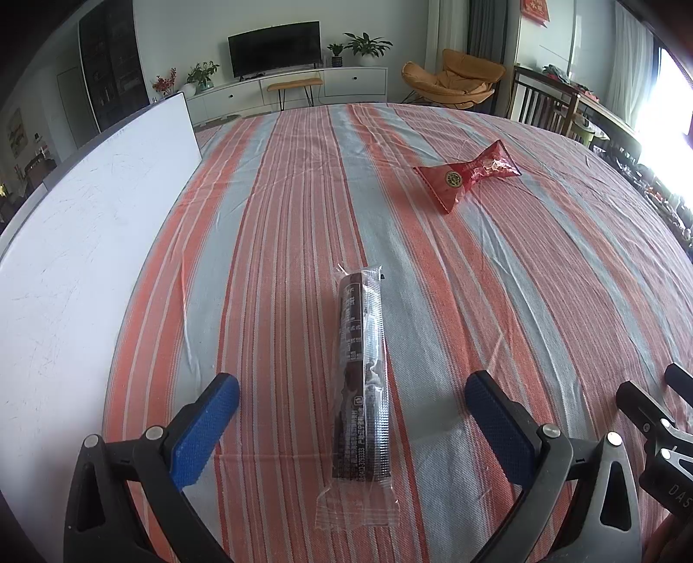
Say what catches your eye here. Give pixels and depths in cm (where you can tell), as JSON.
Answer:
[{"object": "striped worktop", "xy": [498, 282], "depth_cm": 14.4}, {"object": "red snack packet", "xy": [470, 175], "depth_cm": 18.0}, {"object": "white board", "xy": [87, 243]}, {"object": "dark snack bar", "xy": [363, 373], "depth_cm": 9.9}]

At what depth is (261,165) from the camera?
0.237 m

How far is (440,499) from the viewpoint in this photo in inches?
3.13

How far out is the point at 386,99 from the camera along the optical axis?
6.814ft

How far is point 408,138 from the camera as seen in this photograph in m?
0.273

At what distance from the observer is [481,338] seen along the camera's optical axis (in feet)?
0.402

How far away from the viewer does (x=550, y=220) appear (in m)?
0.187

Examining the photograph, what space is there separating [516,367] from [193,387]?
0.160 m

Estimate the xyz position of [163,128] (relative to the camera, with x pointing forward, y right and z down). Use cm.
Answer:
(17.8, -19.0, -17.1)

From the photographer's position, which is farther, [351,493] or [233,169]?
[233,169]

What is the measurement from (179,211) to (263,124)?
232mm

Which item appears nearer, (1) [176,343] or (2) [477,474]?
(2) [477,474]

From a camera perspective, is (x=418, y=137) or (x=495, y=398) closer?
(x=495, y=398)

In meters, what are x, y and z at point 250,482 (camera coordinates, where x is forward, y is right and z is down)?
(0.085, -0.041, 0.077)

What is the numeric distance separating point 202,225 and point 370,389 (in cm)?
17.8

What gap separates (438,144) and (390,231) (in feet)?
0.606

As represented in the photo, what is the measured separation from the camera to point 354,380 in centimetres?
9.8

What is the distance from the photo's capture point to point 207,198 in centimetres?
20.7
